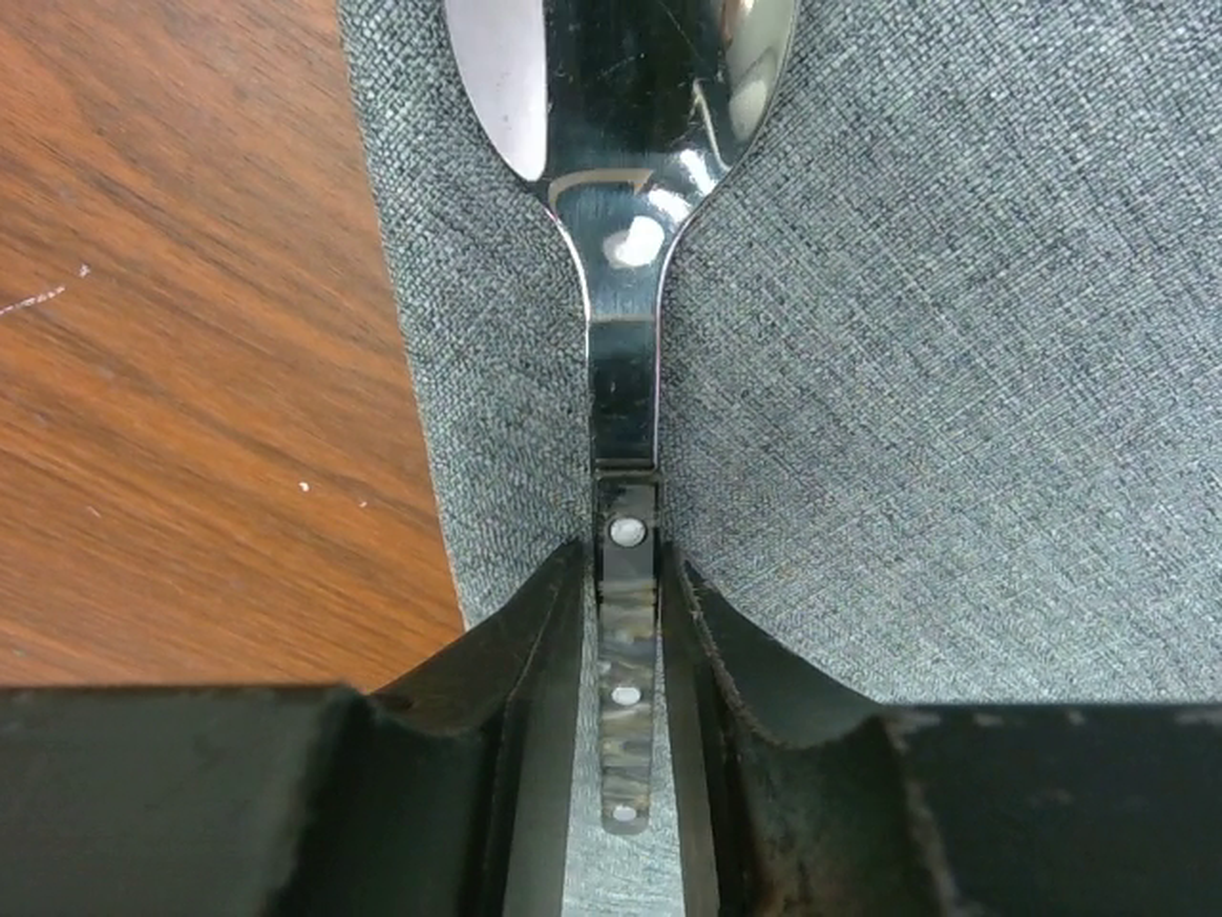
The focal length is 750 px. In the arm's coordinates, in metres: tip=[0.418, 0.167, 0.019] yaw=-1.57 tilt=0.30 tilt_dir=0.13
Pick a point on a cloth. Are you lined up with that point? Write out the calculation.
Cloth: at (944, 319)
Where the gripper would land: (619, 560)
Gap right in the picture ~ 0.052 m
Gap up in the picture ~ 0.052 m
Picture right, in the arm's axes = (cos(yaw), sin(yaw)) = (cos(-1.57), sin(-1.57)) = (0.001, -1.000)
Picture up, in the arm's axes = (-sin(yaw), cos(yaw)) = (1.000, 0.001)
Move = gap right * picture right + gap up * picture up = 0.052 * (0.001, -1.000) + 0.052 * (1.000, 0.001) = (0.052, -0.052) m
Target = tip + move = (0.418, 0.167) + (0.052, -0.052) = (0.470, 0.115) m
Length of the move = sqrt(0.052**2 + (-0.052)**2) = 0.074 m
Lined up (within 0.02 m)? 0.074 >= 0.02, so no
